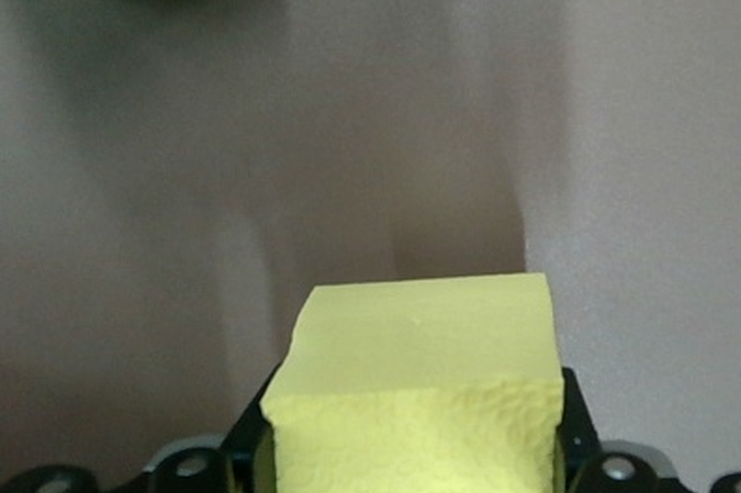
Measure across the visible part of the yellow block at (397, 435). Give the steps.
Real size ≈ 4.9 cm
Edge pixels: (273, 435), (555, 435)
Size in the image = 555 - 273 = 282 px
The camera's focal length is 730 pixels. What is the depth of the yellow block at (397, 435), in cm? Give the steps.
Distance from the camera = focal length · real size / size in the image = 730 · 4.9 / 282 = 12.7 cm
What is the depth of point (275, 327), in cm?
20.3
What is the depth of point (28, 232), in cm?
19.4
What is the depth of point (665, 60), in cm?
19.6
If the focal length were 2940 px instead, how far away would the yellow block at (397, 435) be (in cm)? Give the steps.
Distance from the camera = focal length · real size / size in the image = 2940 · 4.9 / 282 = 51.1 cm
